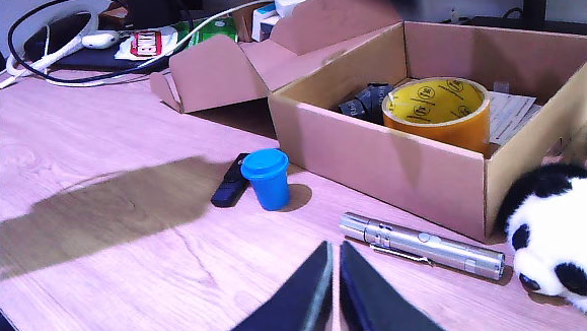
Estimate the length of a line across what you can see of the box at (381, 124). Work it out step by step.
True size: about 23.0 cm
Edges: (272, 115), (558, 141)
Size in pixels = sqrt((558 - 272)^2 + (141 - 115)^2) = 287 px
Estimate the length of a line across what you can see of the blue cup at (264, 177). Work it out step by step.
True size: about 4.8 cm
Edges: (264, 149), (266, 209)
Size in pixels = sqrt((266 - 264)^2 + (209 - 149)^2) = 60 px
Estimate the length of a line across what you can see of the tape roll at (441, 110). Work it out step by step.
True size: about 8.7 cm
Edges: (390, 93), (489, 120)
Size in pixels = sqrt((489 - 390)^2 + (120 - 93)^2) = 103 px
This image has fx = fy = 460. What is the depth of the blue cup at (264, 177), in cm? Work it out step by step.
Distance = focal length * true size / size in pixels = 460 * 4.8 / 60 = 36.8 cm
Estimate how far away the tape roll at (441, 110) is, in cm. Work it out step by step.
Distance = focal length * true size / size in pixels = 460 * 8.7 / 103 = 38.9 cm
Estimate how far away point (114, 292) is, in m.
0.33
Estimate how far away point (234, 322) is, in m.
0.29
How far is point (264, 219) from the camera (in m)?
0.37
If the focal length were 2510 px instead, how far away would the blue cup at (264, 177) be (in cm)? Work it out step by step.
Distance = focal length * true size / size in pixels = 2510 * 4.8 / 60 = 200.8 cm
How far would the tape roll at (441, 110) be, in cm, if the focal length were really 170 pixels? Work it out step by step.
Distance = focal length * true size / size in pixels = 170 * 8.7 / 103 = 14.4 cm
